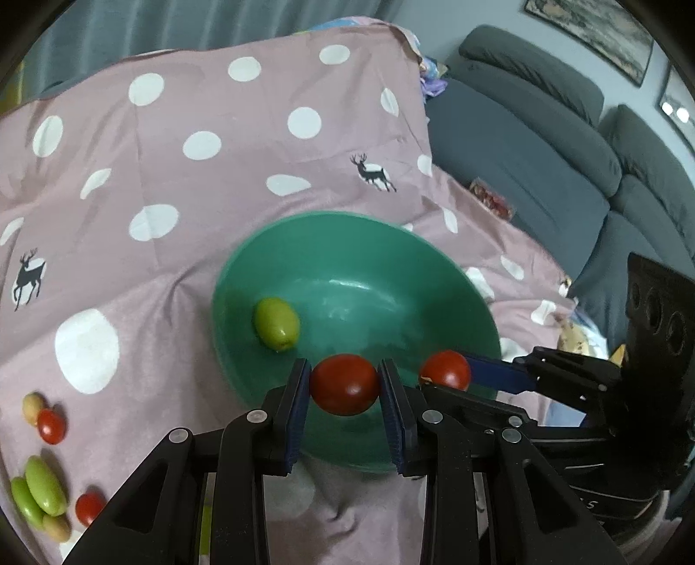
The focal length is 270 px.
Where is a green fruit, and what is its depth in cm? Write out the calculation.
Location: (276, 322)
Opposite edges: (263, 299), (290, 348)
Span in the image = √((290 − 263)² + (348 − 299)²) = 56 px
Physical span ≈ 4.5 cm
Distance = focal length × physical span ÷ span in the image = 270 × 4.5 ÷ 56 = 21.7 cm
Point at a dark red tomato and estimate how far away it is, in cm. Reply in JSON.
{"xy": [343, 385], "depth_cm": 10.6}
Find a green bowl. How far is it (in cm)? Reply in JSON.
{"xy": [368, 289], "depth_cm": 27.5}
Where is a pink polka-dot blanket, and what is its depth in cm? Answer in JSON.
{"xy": [134, 179], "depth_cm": 27.8}
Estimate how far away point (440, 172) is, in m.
0.578
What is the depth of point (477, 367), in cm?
14.2
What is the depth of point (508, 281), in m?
0.434
